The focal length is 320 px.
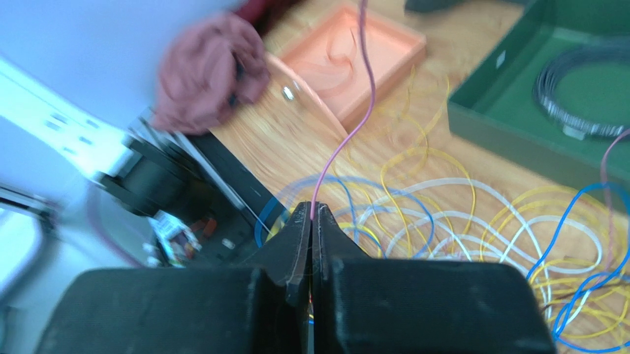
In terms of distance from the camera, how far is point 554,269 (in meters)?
0.274

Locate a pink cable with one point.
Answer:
(335,153)

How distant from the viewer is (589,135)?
0.308 meters

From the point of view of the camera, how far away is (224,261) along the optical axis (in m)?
0.409

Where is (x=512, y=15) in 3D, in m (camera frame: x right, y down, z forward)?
(0.267, -0.212, 0.416)

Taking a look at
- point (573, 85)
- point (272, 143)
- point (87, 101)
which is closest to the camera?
point (573, 85)

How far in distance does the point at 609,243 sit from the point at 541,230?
48mm

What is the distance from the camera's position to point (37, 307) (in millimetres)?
519

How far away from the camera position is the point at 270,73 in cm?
53.8

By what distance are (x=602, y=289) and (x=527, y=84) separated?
0.226 meters

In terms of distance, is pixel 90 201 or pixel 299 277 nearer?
pixel 299 277

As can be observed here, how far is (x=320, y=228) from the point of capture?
11.0cm

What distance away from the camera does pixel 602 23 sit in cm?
33.7

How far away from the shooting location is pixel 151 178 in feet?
1.130

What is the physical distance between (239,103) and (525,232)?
1.454 feet

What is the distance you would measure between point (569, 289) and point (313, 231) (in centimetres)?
27.7

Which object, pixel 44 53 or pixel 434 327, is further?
pixel 44 53

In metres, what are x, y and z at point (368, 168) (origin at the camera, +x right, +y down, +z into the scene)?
(0.072, -0.009, 0.396)
